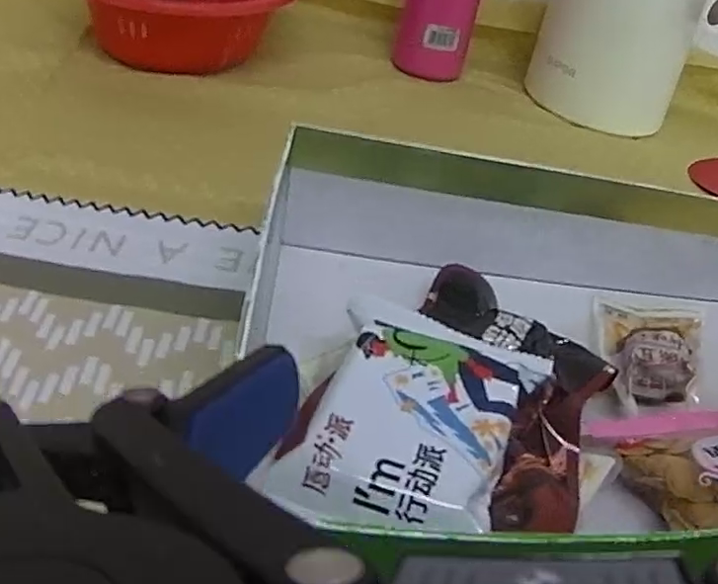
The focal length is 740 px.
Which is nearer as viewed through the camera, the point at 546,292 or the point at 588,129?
the point at 546,292

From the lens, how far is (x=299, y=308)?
34.0cm

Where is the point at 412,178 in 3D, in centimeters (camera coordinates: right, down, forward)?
(2.5, -5.4, 34.6)

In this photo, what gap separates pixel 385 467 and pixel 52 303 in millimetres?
177

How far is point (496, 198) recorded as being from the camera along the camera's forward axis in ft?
1.149

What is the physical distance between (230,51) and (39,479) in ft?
1.568

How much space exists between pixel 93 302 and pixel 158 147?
0.465 ft

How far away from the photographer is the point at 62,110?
1.454ft

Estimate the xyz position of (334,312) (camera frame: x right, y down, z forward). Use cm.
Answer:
(-1.2, 1.0, 34.1)

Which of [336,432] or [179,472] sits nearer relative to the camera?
[179,472]

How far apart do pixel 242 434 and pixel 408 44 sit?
52.2cm

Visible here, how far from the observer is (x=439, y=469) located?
0.225m

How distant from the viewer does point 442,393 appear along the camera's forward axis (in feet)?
0.808

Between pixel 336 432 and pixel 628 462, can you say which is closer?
pixel 336 432

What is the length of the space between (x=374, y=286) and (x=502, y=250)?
0.222 feet

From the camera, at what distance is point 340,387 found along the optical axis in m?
0.242

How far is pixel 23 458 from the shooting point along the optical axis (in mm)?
85

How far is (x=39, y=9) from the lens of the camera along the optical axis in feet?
1.818

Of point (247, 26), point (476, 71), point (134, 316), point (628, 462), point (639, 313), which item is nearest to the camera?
point (628, 462)

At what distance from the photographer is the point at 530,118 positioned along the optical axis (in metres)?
0.578

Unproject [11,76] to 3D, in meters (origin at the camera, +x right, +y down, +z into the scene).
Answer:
(-0.254, -0.136, 0.465)

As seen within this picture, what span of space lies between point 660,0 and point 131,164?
0.410 metres

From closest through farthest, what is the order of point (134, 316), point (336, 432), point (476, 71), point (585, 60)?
1. point (336, 432)
2. point (134, 316)
3. point (585, 60)
4. point (476, 71)
